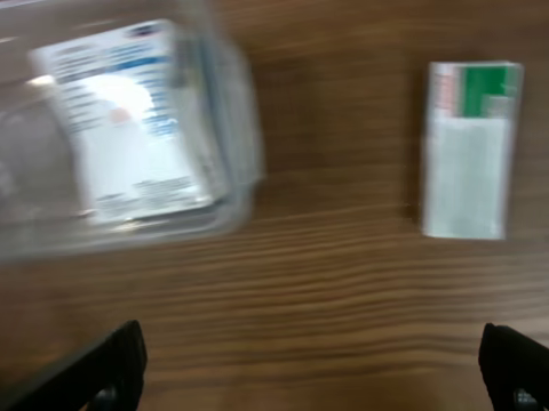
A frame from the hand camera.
To aim at the green-and-white Panadol box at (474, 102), where should the TCP go, across and up or down?
A) 10.1 cm left and 3.1 cm up B) 10.1 cm left and 3.1 cm down C) 10.1 cm right and 3.1 cm up D) 10.1 cm right and 3.1 cm down
C) 10.1 cm right and 3.1 cm up

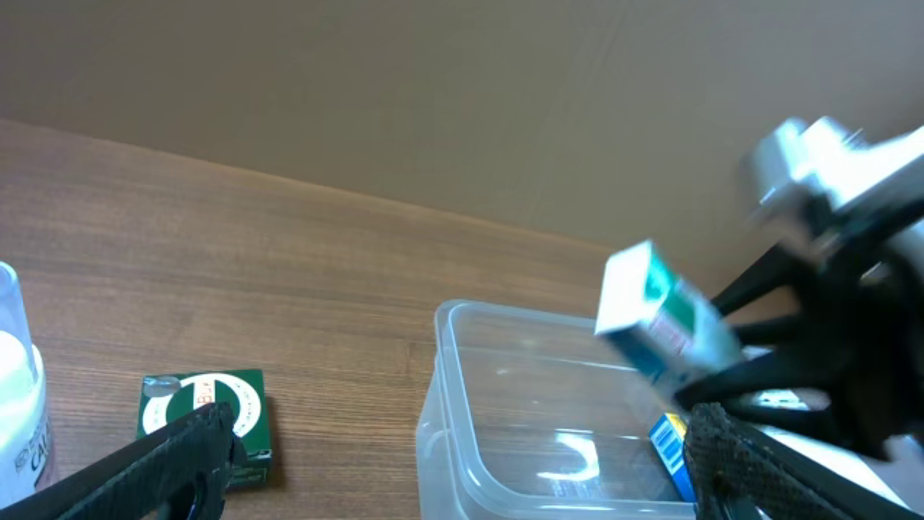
To aim at the white bottle at (26, 461), where should the TCP go, across and up or down?
A) 14.4 cm right and 5.5 cm up B) 14.4 cm left and 5.5 cm up C) 14.4 cm right and 5.5 cm down D) 14.4 cm left and 5.5 cm down
D) 14.4 cm left and 5.5 cm down

